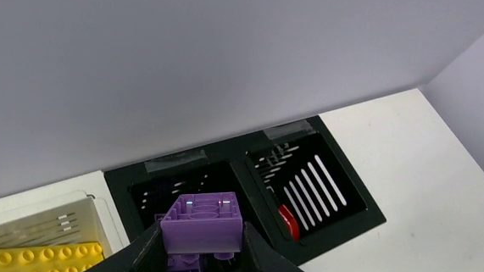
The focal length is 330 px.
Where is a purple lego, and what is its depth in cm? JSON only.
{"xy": [203, 223], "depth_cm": 12.9}
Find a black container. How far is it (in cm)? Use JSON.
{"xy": [236, 163], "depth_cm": 24.6}
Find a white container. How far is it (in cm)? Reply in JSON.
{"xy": [72, 210], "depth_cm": 21.2}
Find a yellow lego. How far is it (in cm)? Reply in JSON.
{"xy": [25, 269], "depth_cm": 21.7}
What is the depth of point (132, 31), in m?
0.222
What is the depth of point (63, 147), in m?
0.298
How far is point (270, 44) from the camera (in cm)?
30.1
